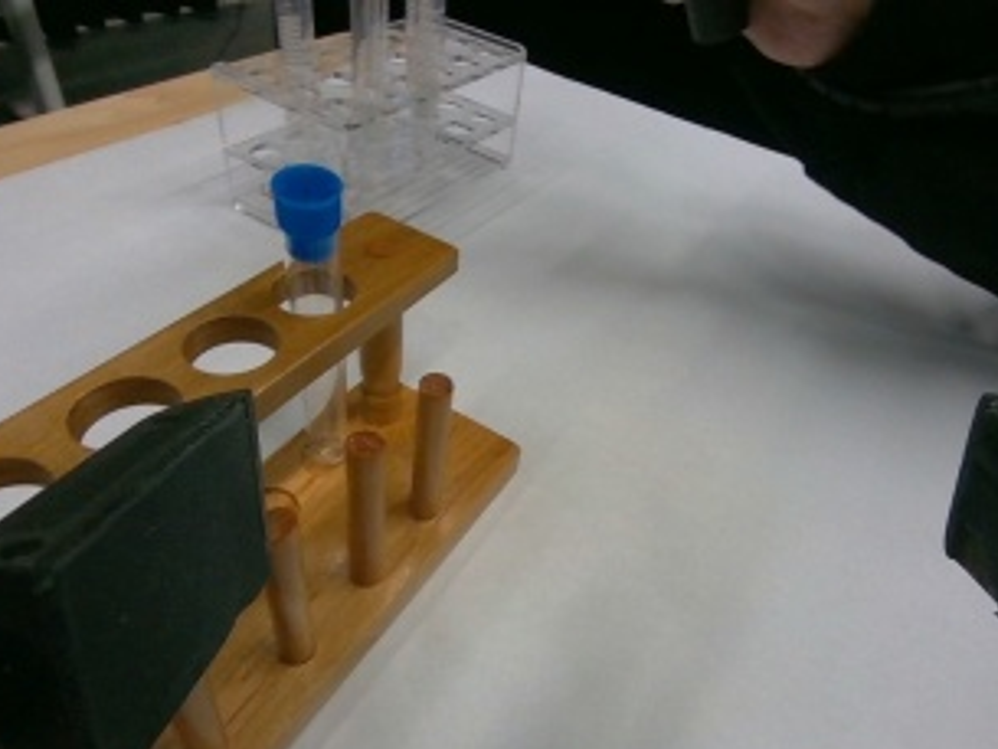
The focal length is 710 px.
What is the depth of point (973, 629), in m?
0.248
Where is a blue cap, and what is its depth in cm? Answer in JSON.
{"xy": [305, 184], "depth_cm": 16.8}
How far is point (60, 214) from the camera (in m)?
0.349
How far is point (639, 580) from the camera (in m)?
0.243
